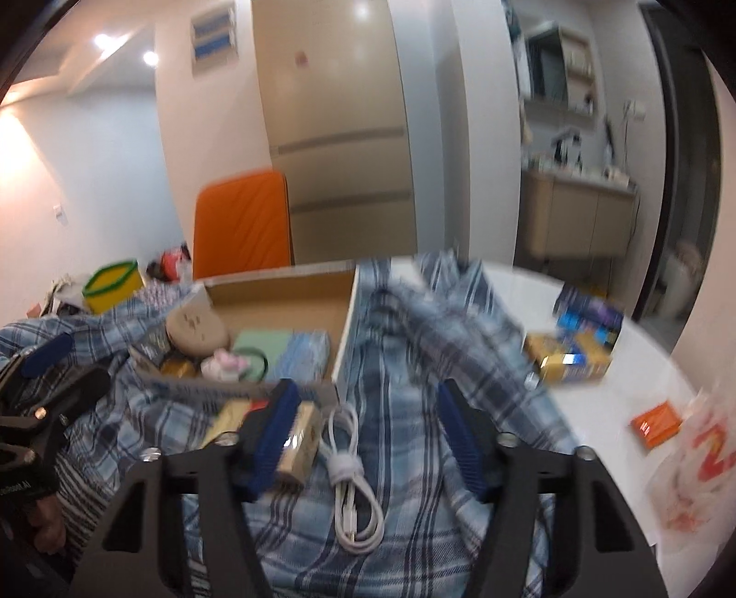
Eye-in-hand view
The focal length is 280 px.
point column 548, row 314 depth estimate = 30cm
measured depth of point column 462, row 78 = 80cm
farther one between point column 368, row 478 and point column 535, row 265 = point column 535, row 265
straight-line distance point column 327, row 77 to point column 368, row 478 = 110cm
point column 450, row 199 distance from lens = 136cm
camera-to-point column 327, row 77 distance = 74cm
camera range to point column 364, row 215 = 104cm
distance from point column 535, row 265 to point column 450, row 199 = 75cm
